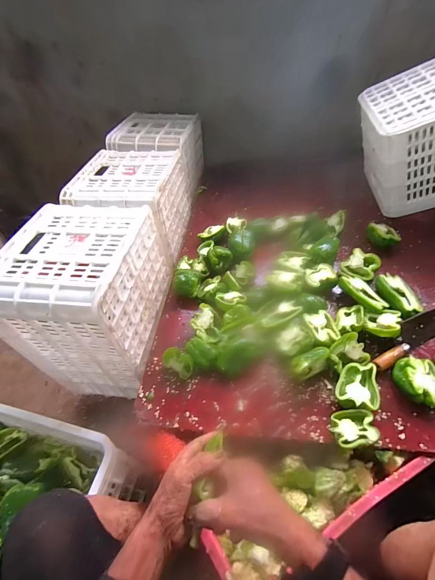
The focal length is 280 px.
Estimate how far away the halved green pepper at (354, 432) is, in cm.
52.3
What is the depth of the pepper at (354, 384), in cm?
57.3
